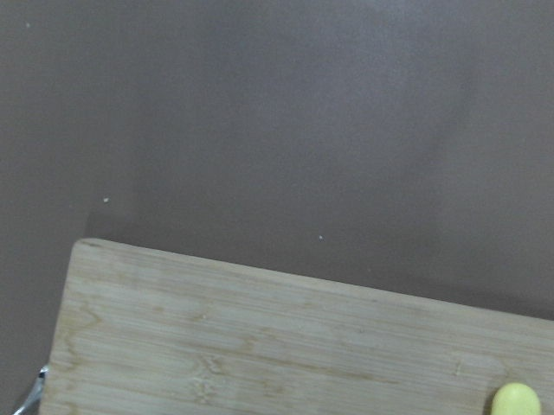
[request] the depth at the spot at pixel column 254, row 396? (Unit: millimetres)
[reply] 184 millimetres
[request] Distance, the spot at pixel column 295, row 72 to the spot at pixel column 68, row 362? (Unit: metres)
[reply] 0.180 metres
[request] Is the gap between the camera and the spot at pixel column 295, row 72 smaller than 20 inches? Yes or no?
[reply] yes
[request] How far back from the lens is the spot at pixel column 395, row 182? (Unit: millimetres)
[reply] 209 millimetres
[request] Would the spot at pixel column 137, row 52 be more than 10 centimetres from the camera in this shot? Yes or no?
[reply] yes
